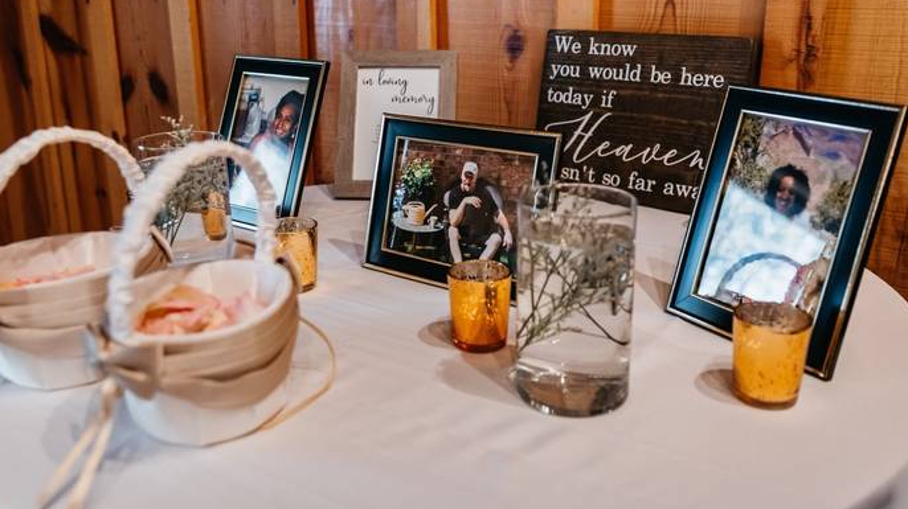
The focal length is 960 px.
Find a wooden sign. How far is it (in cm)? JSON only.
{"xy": [641, 107], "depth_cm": 122.1}
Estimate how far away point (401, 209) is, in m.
1.030
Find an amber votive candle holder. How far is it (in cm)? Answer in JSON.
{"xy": [769, 352], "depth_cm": 74.6}
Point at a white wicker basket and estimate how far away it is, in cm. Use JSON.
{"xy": [216, 357], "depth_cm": 66.3}
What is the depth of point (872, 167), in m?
0.791
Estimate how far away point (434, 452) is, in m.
0.695
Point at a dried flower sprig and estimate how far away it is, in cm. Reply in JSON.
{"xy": [573, 273], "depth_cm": 76.0}
